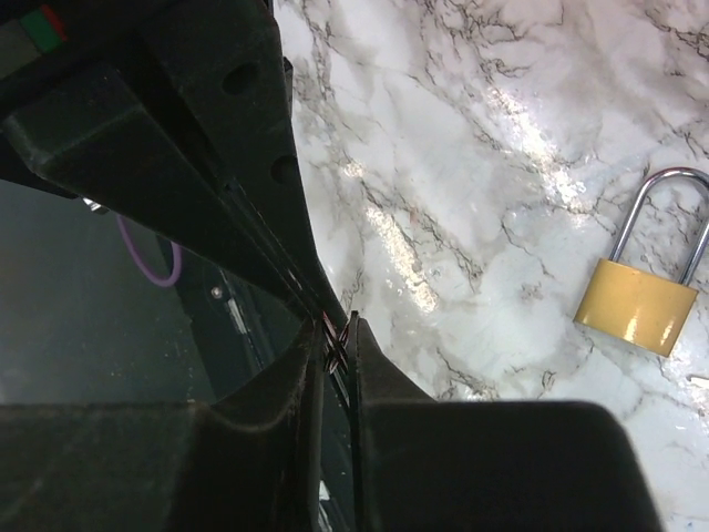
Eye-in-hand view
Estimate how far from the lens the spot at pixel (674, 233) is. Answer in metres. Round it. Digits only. 0.28
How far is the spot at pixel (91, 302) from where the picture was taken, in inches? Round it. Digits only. 20
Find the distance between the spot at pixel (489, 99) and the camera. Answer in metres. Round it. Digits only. 0.33
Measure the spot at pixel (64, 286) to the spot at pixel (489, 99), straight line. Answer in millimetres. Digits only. 521
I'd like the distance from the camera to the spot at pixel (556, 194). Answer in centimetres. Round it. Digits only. 30
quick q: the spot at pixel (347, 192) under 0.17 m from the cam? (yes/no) No.
